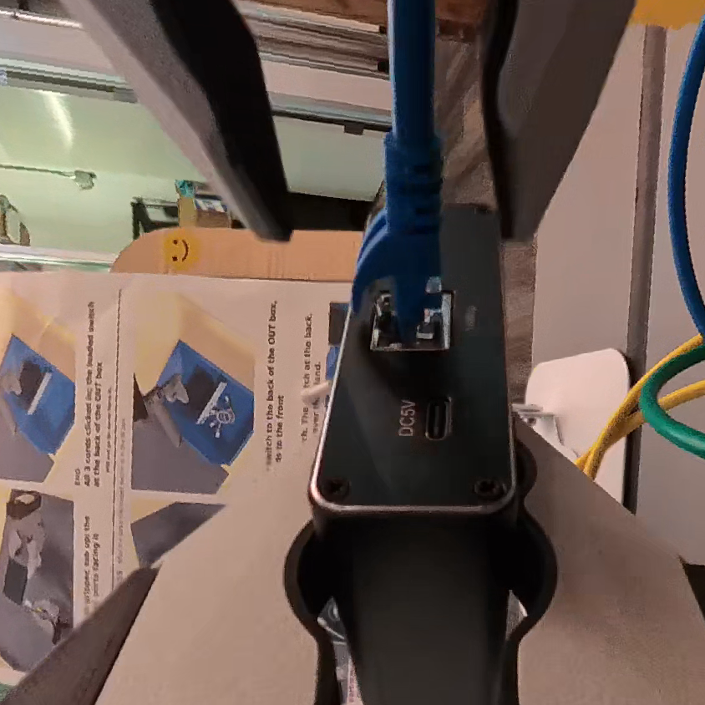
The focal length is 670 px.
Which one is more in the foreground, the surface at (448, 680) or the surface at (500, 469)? From the camera's viewpoint, the closer of the surface at (448, 680) and the surface at (500, 469) is the surface at (500, 469).
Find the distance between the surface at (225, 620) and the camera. From the look of it, the surface at (225, 620) is 82mm from the camera.
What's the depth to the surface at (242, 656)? Looking through the camera, the surface at (242, 656) is about 77mm away.
